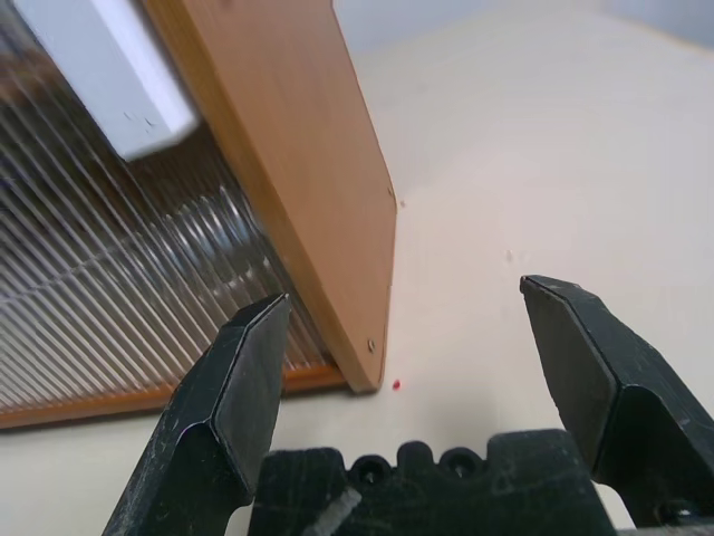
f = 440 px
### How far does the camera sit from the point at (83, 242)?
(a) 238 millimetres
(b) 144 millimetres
b

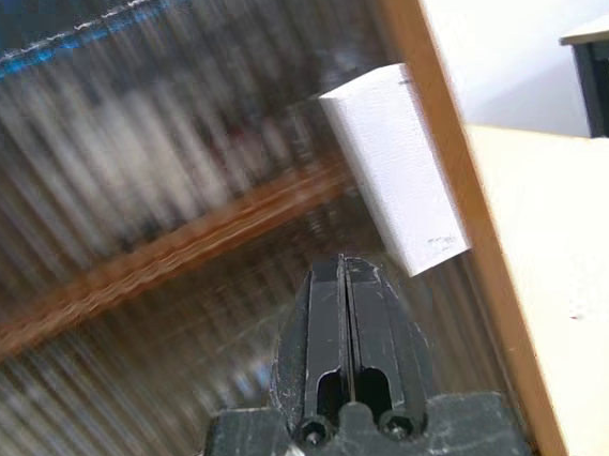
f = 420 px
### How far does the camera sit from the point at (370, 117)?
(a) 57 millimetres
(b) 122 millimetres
b

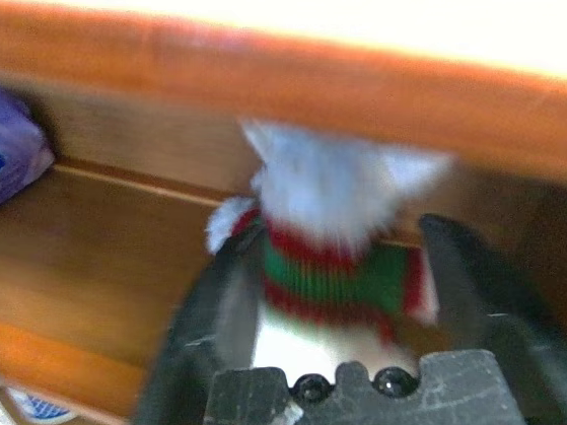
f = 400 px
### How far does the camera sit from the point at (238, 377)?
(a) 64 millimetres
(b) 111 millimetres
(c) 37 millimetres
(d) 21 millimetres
a

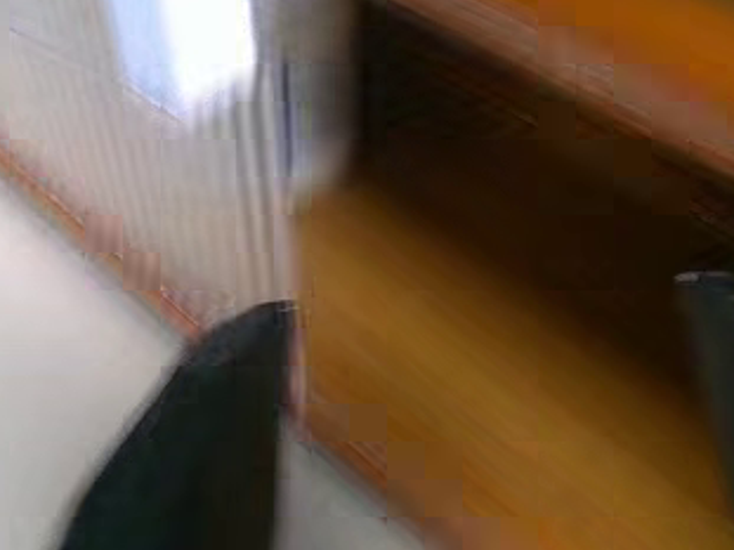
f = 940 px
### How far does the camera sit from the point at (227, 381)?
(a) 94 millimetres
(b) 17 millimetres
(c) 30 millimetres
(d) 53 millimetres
a

